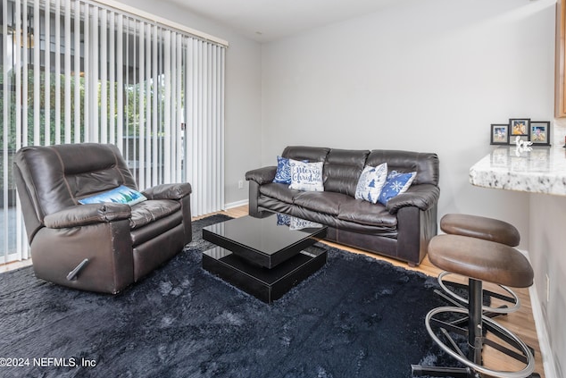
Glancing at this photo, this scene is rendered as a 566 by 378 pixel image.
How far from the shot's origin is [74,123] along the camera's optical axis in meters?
2.93

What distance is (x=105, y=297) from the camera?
6.75ft

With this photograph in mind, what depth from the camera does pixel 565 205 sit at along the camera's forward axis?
1.20 metres

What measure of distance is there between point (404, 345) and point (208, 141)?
3486mm

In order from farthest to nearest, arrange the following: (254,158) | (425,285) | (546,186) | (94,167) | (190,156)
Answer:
1. (254,158)
2. (190,156)
3. (94,167)
4. (425,285)
5. (546,186)

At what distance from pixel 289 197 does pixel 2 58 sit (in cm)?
289

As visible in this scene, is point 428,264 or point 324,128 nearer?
point 428,264

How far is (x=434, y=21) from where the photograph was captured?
3.29 meters

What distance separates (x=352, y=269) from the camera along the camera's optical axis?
252 centimetres

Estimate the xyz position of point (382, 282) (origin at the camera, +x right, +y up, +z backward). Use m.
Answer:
(0.76, -0.72, -2.29)

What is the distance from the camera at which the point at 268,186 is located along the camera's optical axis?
3.84 metres

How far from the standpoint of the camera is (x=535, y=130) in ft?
9.02

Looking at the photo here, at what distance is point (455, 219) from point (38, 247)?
9.12 feet

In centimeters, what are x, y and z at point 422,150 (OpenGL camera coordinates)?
(162, 45, -348)

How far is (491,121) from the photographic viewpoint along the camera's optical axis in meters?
3.02

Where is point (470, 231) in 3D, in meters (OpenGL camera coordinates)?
(1.03, -0.23, -1.64)

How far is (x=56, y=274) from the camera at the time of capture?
2094 millimetres

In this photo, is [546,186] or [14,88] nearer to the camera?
[546,186]

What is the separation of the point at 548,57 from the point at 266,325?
130 inches

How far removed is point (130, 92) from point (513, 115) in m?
3.97

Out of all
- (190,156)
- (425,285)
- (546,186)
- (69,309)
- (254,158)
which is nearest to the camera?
(546,186)

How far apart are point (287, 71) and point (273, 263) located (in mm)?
3605
